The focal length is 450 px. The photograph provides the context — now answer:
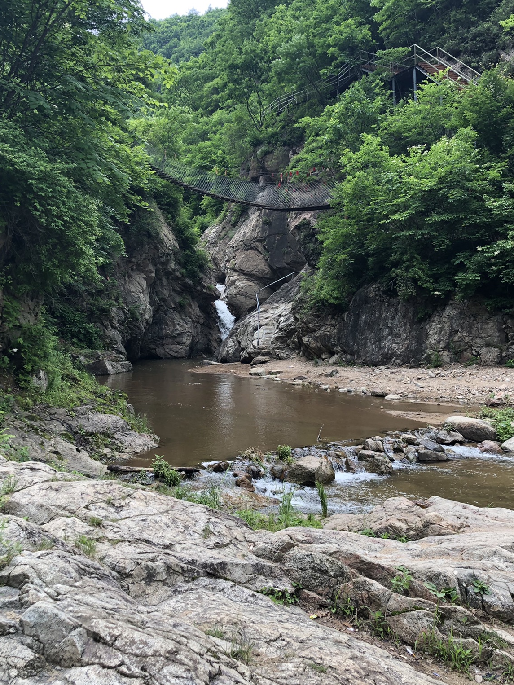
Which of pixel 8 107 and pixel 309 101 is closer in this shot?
pixel 8 107

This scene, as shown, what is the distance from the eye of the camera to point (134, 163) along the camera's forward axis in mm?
15169

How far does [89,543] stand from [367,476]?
241 inches

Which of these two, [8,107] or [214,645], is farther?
[8,107]

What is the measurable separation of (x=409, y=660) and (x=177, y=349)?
26.5 meters

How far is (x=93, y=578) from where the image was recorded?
2.94 metres

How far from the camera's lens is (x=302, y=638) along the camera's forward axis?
9.40 feet

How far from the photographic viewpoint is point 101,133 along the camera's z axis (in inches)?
405

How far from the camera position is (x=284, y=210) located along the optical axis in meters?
28.2

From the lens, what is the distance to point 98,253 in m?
17.7

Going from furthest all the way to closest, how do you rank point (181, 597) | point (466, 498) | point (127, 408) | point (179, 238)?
point (179, 238), point (127, 408), point (466, 498), point (181, 597)

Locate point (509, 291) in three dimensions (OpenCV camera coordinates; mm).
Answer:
(9178, -1926, 16623)

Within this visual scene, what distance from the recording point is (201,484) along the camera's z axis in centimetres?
769

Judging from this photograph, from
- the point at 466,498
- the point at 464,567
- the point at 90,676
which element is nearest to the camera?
the point at 90,676

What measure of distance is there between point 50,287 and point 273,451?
6115mm

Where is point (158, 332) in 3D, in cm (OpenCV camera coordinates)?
(-634, -71, 2842)

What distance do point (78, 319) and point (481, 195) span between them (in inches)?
702

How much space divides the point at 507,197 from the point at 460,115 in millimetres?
5196

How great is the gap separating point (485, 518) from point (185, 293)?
84.8ft

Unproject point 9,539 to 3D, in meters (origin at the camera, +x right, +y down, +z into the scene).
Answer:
(-1.59, 1.25, 2.91)

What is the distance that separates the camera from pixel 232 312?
108ft

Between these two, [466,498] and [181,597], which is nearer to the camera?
[181,597]

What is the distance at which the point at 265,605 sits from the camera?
10.8 feet
